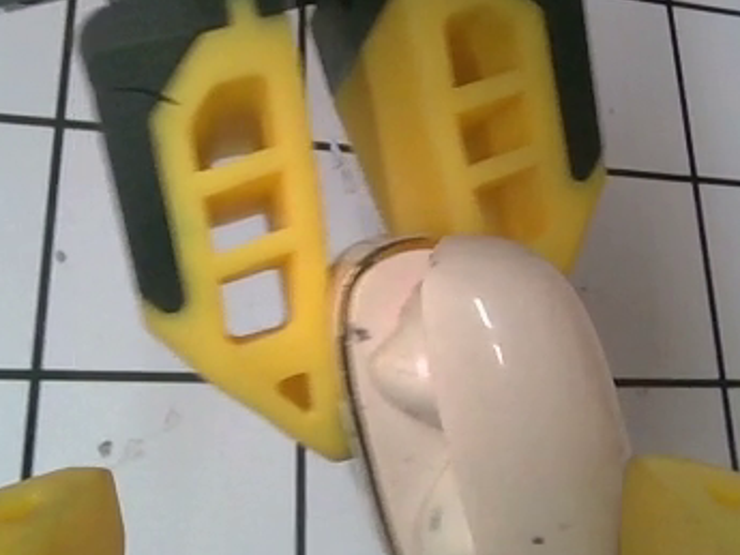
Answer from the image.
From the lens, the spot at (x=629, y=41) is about 429 millimetres away.
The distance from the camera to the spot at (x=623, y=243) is 401 millimetres.
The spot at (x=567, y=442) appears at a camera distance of 99 millimetres.
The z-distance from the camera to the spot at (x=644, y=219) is 408 millimetres.
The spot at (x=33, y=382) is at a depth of 311 millimetres.
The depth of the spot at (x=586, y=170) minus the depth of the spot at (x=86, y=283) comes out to -202 millimetres.
